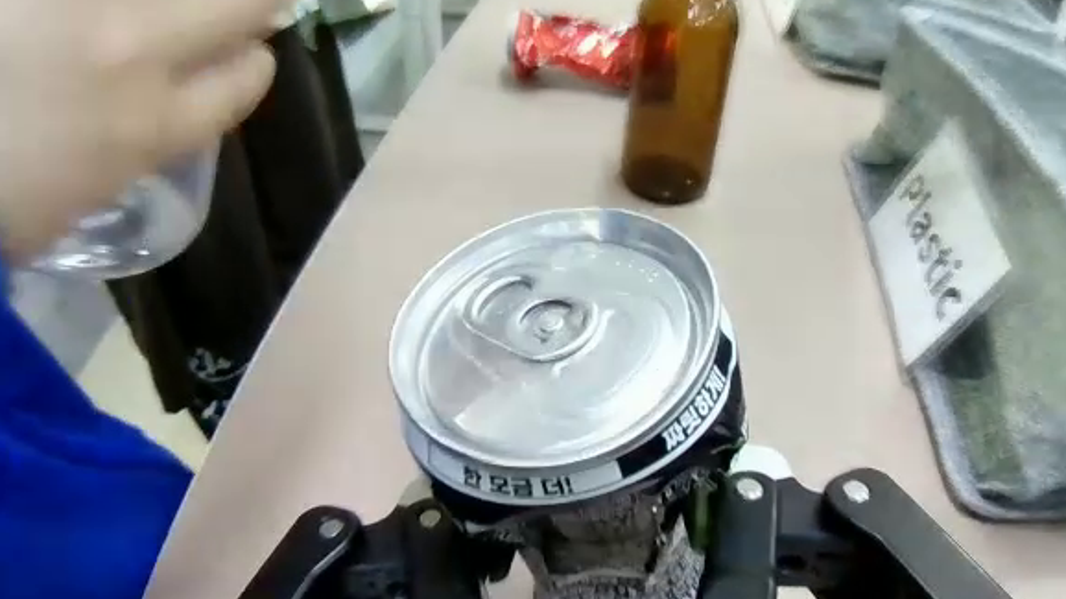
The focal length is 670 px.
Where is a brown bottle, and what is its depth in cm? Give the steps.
Pixel: (686, 43)
Edges: (639, 19), (736, 30)
Apparent size = sqrt((736 - 639)^2 + (30 - 19)^2) = 98 px
Actual size ≈ 4.9 cm
Distance = focal length * actual size / apparent size = 670 * 4.9 / 98 = 33.5 cm
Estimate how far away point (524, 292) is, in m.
0.114
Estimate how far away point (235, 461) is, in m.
0.240
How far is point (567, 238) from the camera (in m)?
0.121
